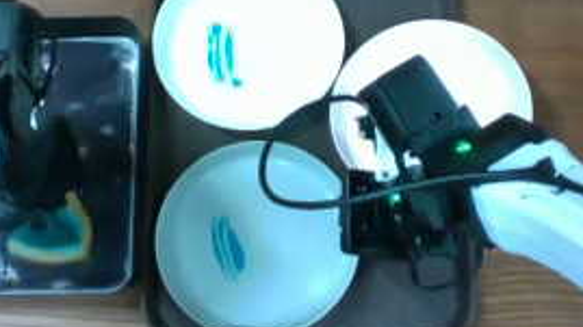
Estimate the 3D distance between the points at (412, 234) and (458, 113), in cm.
11.9
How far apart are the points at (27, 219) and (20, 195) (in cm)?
4.4
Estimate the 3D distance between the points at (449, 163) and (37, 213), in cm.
34.7
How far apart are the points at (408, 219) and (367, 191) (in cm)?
5.3
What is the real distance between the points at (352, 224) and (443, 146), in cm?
12.4
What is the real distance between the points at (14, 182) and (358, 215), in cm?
27.0
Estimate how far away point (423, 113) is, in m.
0.70
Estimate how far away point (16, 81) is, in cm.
64.5
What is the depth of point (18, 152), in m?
0.70
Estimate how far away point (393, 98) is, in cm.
71.3
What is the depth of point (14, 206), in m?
0.79
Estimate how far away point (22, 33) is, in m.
0.72
